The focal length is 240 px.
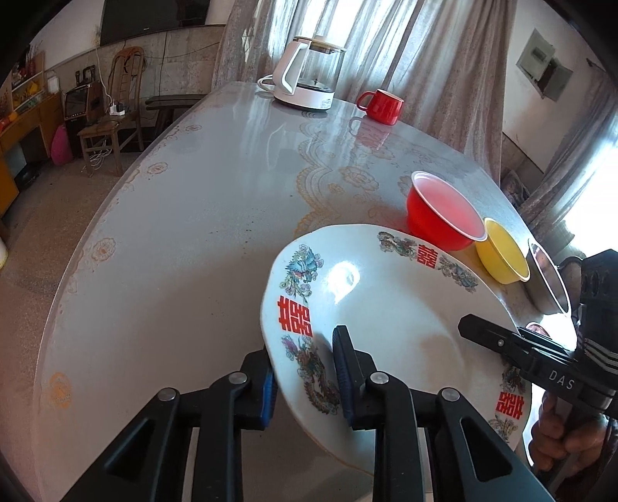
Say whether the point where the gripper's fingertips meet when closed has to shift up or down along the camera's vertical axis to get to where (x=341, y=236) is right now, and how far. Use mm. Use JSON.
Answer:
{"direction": "up", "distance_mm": 59}

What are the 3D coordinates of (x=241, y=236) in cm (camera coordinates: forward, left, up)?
(19.0, 5.4, 2.7)

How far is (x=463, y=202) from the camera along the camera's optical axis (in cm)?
25.9

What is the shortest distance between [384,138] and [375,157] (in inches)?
5.34

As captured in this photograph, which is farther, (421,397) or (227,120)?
(227,120)

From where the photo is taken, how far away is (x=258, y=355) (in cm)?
9.2

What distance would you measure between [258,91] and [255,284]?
54.0 centimetres

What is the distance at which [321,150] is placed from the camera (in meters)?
0.319

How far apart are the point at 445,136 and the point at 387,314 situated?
5.955 ft

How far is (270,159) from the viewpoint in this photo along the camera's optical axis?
0.889 feet

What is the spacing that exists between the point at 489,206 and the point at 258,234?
559 mm

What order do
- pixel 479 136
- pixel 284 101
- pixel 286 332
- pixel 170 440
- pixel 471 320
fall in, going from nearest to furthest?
pixel 170 440 → pixel 286 332 → pixel 471 320 → pixel 284 101 → pixel 479 136

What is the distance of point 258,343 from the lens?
0.478 ft

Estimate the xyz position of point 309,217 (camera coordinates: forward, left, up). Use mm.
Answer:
(225, -2, 50)

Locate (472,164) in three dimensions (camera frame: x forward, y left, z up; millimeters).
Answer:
(647, -603, 383)

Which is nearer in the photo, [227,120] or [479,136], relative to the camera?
[227,120]

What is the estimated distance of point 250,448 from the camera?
0.106 m

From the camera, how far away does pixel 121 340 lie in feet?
0.382

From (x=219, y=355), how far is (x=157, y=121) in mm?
1890

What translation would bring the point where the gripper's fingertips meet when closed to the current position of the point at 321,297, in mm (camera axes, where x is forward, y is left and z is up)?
(20, -9, 17)

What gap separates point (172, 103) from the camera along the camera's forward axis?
1122 millimetres

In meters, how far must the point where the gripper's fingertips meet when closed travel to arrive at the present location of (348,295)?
0.050

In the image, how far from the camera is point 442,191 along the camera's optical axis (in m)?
0.267

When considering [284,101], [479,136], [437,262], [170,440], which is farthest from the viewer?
[479,136]

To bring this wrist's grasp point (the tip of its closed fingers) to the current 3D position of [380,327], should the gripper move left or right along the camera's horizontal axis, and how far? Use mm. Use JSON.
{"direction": "right", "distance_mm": 53}

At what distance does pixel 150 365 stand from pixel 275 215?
0.534 ft

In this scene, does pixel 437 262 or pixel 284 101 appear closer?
pixel 437 262
